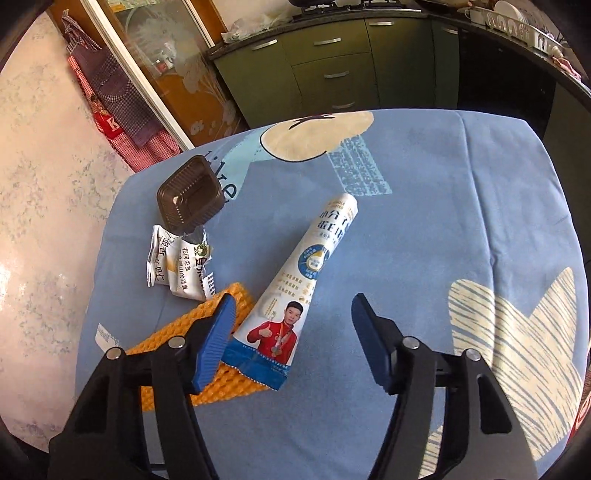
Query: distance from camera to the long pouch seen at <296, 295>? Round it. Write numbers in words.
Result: twelve centimetres
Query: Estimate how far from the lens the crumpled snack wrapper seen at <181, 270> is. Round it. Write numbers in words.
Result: sixteen centimetres
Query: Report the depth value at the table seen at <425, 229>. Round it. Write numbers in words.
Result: fourteen centimetres
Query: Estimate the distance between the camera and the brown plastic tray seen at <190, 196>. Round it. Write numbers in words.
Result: twenty-two centimetres
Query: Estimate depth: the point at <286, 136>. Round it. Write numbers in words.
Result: twenty-one centimetres
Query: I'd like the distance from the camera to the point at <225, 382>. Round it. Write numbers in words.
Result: twelve centimetres
